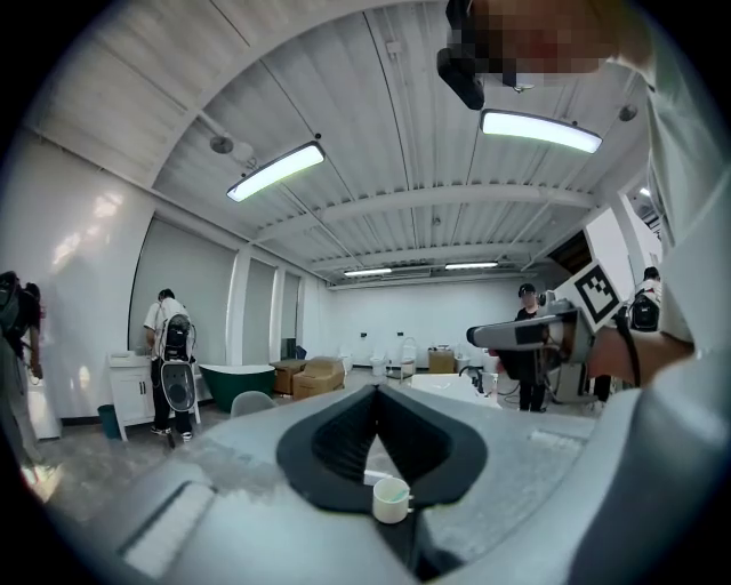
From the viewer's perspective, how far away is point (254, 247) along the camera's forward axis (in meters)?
2.879

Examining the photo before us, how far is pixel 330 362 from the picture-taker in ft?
9.235

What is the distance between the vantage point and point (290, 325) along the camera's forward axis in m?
3.895

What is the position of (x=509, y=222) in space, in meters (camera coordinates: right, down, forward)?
(2.333, -1.215, 2.270)

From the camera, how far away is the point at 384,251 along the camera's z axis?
364.3 cm

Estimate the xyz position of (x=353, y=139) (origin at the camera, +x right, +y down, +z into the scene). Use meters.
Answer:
(-0.144, -1.407, 1.245)

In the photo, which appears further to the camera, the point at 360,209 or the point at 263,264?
the point at 263,264

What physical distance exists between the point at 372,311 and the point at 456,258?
2.566 m

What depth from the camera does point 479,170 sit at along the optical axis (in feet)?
4.805

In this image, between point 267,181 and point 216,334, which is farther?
point 216,334

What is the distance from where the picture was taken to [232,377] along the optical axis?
1717mm

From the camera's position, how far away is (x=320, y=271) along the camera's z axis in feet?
14.929

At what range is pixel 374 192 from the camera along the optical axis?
196.2 centimetres

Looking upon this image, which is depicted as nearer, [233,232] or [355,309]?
[233,232]

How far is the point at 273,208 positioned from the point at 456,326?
462.0 centimetres

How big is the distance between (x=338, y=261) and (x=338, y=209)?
1836 mm

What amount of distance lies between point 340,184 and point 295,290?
3032mm

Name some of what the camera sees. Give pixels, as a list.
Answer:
- toothbrush (396, 497)
